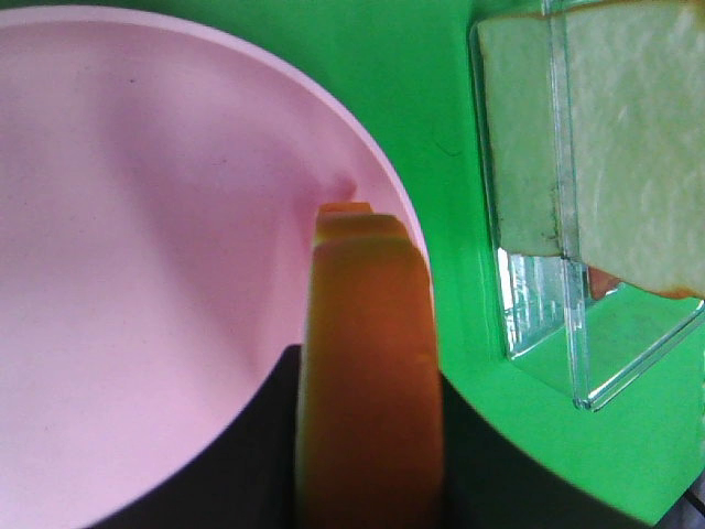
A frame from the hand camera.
Work out how far the spot at pixel 88,62 is from the camera's viewpoint.
=> I'd say 14.4 cm.
Work out how far the plate seen at 143,220 is from the camera's viewpoint.
=> I'd say 16.9 cm.
Work out how far the spot at pixel 468,492 is from the camera's viewpoint.
=> I'd say 6.6 cm.
Work out how far the spot at pixel 270,64 is from the camera's viewpoint.
=> I'd say 15.8 cm.
Work out how far the spot at pixel 665,363 is from the camera's viewpoint.
=> I'd say 41.3 cm.
